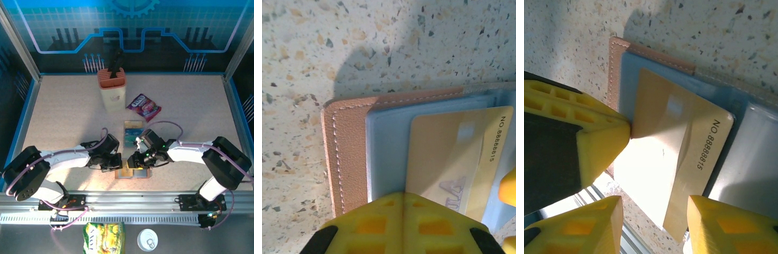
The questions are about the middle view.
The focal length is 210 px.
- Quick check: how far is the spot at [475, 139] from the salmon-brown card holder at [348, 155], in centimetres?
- ~5.7 cm
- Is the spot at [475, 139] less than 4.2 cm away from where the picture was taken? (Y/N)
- N
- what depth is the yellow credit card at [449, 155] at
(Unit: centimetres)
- 9.3 cm.
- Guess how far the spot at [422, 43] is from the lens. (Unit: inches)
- Somewhere near 3.0 in.
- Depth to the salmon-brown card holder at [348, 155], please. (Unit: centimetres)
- It's 7.9 cm away.
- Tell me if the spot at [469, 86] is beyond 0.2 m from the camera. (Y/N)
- N
